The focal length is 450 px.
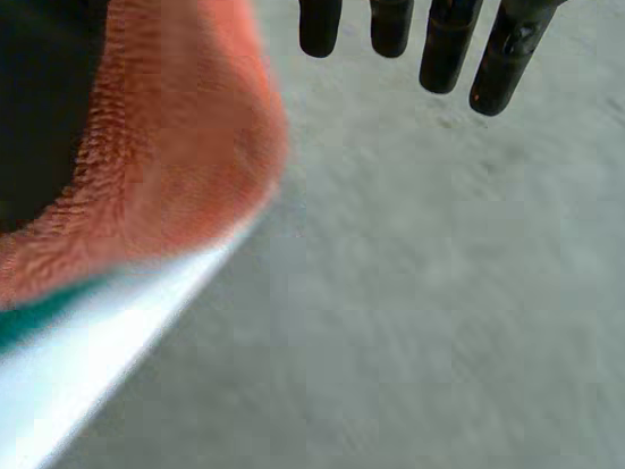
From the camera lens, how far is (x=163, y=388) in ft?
2.410

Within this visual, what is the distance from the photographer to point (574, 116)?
49.2cm

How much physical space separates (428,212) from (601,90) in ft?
0.742

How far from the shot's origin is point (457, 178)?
53.7cm

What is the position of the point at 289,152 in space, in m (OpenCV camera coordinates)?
(-0.029, -0.103, 0.558)

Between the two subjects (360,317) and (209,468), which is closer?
(360,317)

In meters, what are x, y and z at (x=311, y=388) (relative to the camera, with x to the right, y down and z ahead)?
(-0.002, 0.232, 0.683)

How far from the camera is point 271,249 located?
2.005 feet

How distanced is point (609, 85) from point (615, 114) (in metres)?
0.032

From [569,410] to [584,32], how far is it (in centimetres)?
48.3

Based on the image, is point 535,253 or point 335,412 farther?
point 335,412

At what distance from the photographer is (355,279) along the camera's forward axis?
0.606 meters

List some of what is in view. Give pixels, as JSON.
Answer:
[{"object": "orange cloth", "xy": [170, 140]}]

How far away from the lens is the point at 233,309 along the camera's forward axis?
2.153 feet

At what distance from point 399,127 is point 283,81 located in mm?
150

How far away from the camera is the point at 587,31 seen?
1.512ft

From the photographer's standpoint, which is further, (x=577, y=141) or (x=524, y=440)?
(x=524, y=440)

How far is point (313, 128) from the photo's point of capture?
54.4cm
